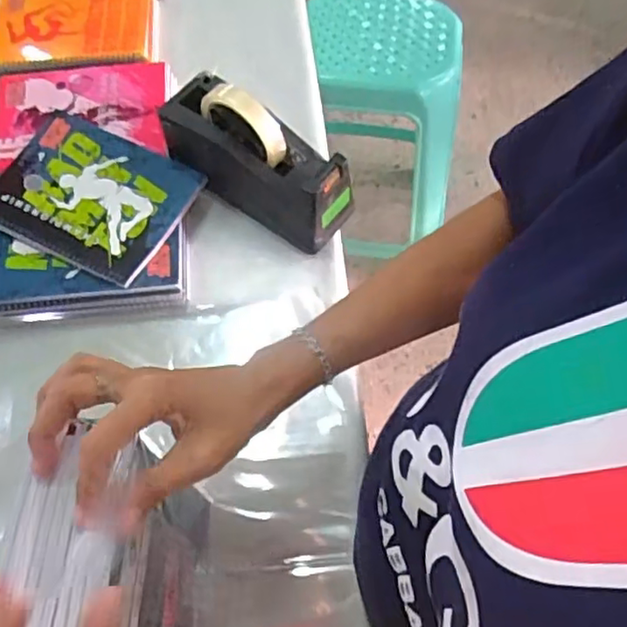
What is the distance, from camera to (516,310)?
0.921ft

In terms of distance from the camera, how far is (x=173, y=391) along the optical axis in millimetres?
349

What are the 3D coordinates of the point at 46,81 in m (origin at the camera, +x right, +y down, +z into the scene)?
(-0.296, -0.257, 0.669)

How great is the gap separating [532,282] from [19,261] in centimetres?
47.9

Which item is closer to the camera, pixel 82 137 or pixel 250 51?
pixel 82 137

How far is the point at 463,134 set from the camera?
164.7 centimetres

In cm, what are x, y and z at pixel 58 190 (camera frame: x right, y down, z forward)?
(-25.3, -12.2, 60.3)

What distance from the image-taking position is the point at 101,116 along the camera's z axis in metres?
0.65

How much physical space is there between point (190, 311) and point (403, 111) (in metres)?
0.65

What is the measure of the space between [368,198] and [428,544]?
1.27 m

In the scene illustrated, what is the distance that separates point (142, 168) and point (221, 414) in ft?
1.15

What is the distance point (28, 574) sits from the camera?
12.73 inches

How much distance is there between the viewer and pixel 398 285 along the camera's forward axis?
0.42m

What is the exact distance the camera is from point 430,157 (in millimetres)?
1145

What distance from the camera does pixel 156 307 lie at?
58.0 cm

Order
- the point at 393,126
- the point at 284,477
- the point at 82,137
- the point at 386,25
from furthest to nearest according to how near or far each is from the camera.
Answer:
1. the point at 393,126
2. the point at 386,25
3. the point at 82,137
4. the point at 284,477

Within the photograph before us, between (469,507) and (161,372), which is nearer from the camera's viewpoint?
(469,507)

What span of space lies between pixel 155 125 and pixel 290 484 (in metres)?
0.38

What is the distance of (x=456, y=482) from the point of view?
30.2 centimetres

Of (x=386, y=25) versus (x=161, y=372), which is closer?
(x=161, y=372)

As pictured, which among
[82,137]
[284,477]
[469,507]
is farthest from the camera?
[82,137]

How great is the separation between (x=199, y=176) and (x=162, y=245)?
0.09 m

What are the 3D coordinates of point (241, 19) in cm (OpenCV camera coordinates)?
(-10.8, -44.1, 91.4)
